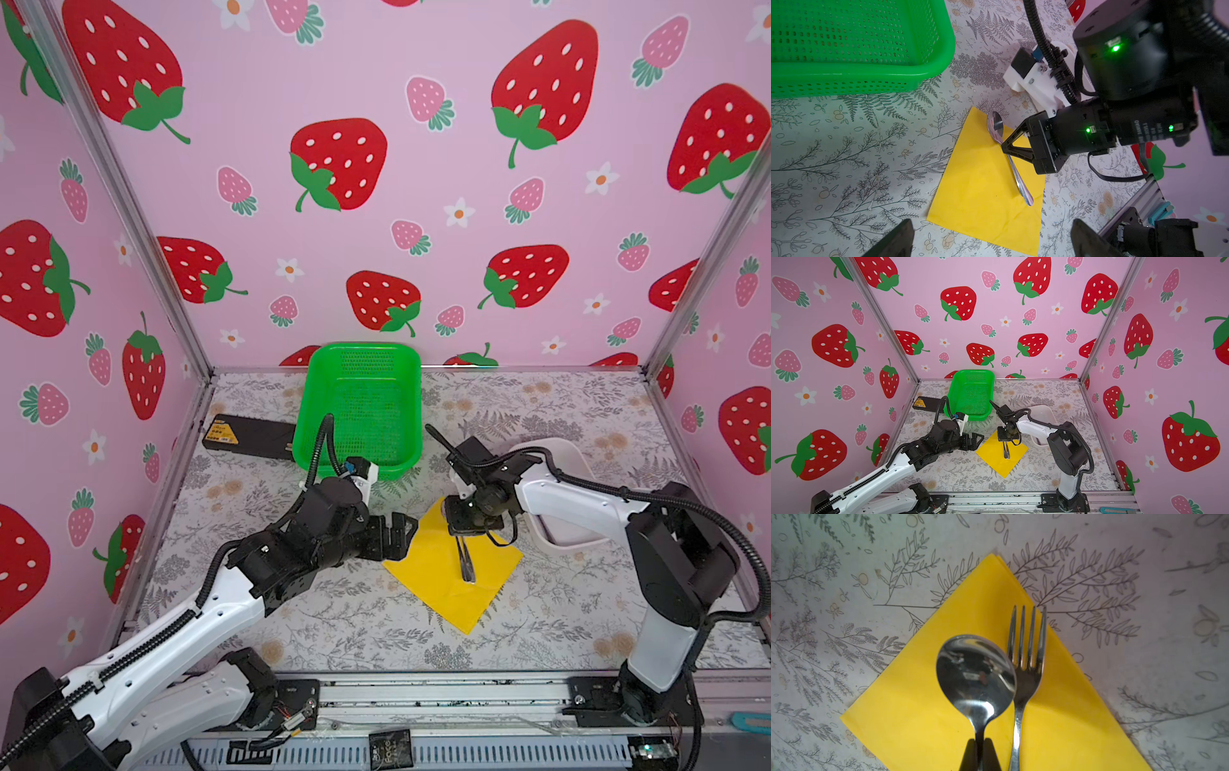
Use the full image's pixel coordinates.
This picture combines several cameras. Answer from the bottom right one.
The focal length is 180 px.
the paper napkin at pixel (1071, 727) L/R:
Right.
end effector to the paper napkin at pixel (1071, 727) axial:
1.7 centimetres.
